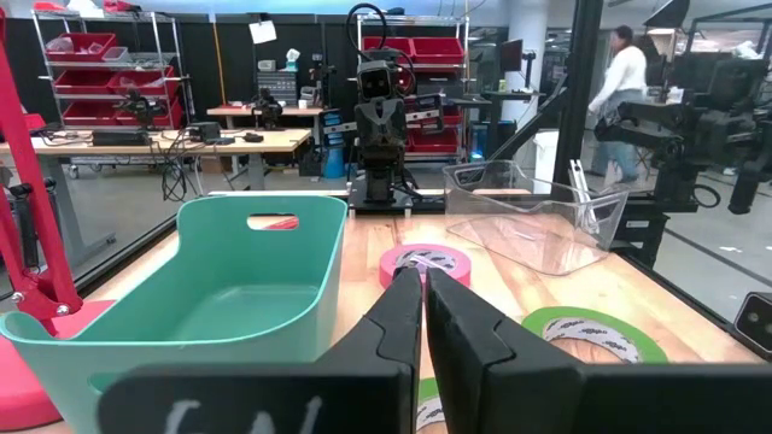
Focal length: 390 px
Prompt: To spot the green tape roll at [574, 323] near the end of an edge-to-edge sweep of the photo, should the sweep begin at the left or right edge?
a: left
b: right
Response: a

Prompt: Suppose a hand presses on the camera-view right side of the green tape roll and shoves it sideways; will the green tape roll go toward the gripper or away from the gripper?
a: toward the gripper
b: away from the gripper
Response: a

